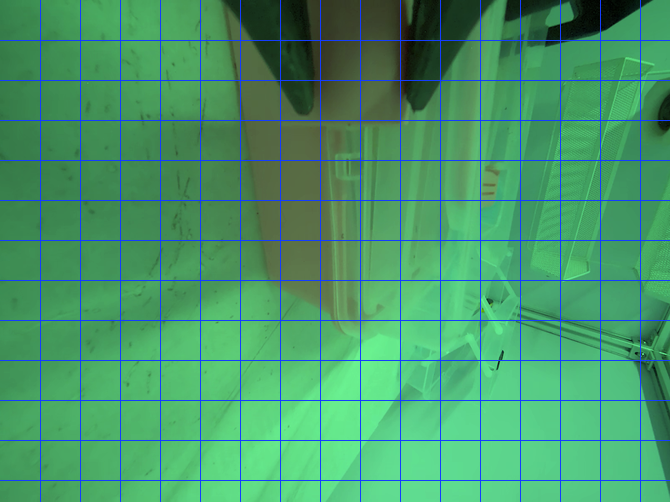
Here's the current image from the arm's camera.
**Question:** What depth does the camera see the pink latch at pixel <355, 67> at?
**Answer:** approx. 8.5 cm

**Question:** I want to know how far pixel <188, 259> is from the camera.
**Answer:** approx. 16.3 cm

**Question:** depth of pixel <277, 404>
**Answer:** approx. 24.3 cm

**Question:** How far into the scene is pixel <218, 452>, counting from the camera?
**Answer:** approx. 20.6 cm

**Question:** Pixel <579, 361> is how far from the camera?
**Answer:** approx. 51.2 cm

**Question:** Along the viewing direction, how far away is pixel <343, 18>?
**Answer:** approx. 8.2 cm

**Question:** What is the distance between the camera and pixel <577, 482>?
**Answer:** approx. 34.3 cm

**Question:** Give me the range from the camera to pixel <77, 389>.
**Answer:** approx. 13.8 cm

